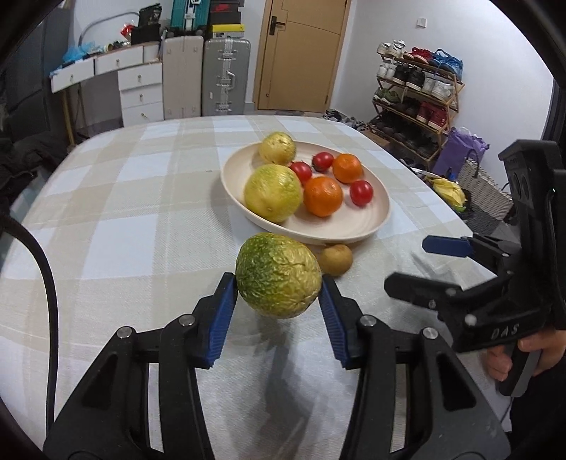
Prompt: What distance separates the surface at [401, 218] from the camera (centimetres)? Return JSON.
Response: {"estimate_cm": 25.5}

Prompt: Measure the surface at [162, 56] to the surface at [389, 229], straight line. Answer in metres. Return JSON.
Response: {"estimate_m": 1.725}

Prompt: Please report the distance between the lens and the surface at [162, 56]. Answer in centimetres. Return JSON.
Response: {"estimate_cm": 104.3}

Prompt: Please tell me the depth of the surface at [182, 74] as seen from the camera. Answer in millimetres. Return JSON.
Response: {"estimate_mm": 1203}

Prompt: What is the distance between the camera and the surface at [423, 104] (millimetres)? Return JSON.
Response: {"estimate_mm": 1081}

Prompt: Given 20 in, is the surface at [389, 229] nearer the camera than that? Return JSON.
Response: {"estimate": true}

